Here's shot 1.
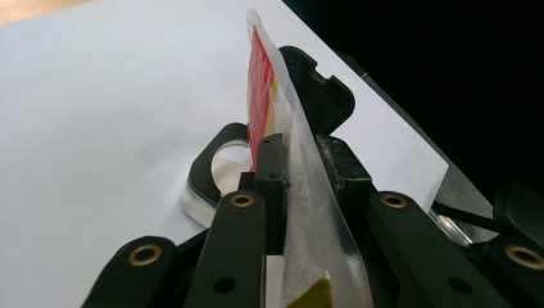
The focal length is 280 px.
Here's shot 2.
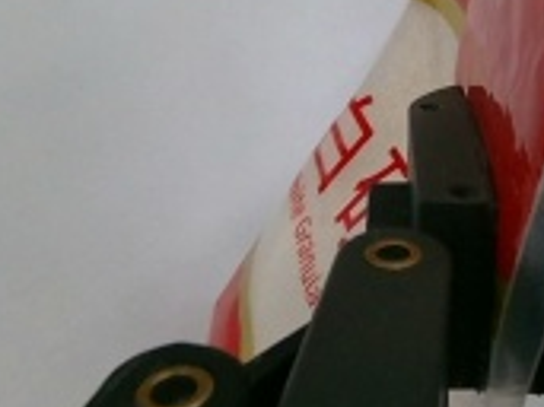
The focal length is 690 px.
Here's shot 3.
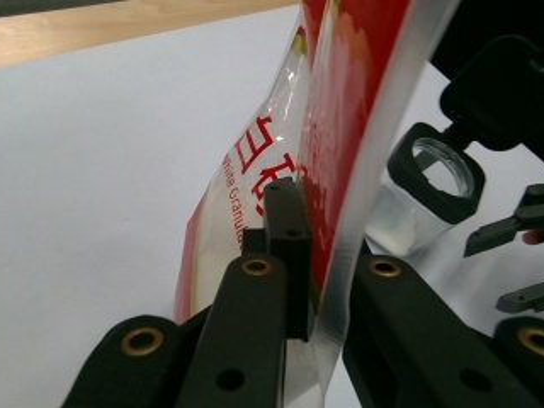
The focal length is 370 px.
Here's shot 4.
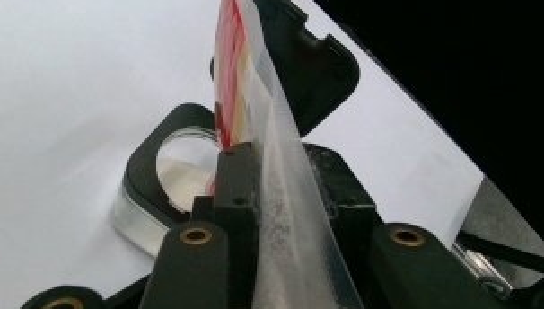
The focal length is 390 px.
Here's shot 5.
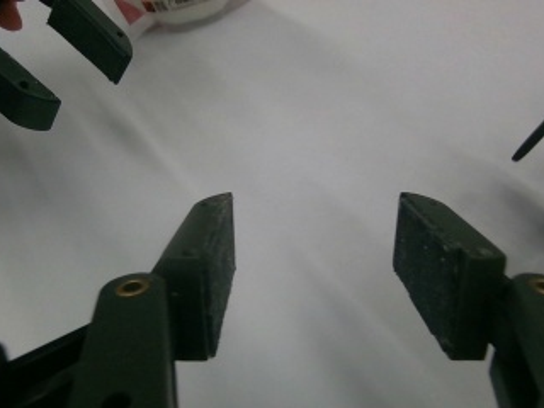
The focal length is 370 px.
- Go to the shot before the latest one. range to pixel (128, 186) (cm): 20.3
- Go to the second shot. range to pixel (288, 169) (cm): 25.8
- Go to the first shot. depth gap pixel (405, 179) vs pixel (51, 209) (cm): 17.3
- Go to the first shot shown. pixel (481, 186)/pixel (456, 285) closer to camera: pixel (456, 285)
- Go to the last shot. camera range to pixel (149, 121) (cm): 24.5
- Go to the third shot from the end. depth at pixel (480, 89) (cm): 28.5
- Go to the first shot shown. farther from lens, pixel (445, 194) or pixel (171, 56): pixel (445, 194)
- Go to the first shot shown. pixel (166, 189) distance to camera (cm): 27.7
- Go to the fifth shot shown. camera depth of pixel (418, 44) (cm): 23.5
